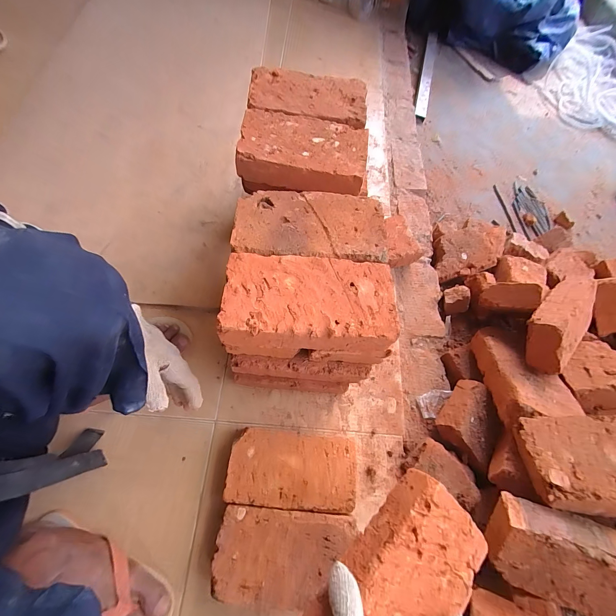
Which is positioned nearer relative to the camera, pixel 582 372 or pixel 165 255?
pixel 582 372

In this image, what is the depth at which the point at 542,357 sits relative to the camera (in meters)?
0.45

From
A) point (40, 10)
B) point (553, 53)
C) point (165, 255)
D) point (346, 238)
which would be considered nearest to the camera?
point (346, 238)

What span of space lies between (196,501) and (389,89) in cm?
116.7

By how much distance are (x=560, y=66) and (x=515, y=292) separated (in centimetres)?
116.6

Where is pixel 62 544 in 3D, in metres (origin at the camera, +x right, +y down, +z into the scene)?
(-0.304, 0.293, 0.359)

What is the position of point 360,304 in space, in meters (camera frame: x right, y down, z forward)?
(0.059, -0.004, 0.326)

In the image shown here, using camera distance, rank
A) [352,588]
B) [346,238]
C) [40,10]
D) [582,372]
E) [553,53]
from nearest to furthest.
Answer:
[352,588]
[346,238]
[582,372]
[40,10]
[553,53]

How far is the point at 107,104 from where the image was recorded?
2.567 ft

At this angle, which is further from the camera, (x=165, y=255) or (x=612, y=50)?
(x=612, y=50)

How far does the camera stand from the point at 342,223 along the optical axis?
374mm

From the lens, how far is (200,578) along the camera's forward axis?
41.2 centimetres

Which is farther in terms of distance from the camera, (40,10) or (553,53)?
(553,53)

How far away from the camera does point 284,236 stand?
1.178ft

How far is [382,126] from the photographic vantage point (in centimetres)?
84.9

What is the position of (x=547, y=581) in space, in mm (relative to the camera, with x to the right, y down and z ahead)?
(276, 316, 334)

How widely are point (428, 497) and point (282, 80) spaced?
61.3 centimetres

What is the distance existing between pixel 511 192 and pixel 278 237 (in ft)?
2.74

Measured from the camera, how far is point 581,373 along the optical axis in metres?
0.46

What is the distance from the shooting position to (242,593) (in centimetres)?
37.2

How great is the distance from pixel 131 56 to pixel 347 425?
1.20 m

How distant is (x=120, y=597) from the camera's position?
0.37m

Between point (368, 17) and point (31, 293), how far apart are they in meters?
1.42
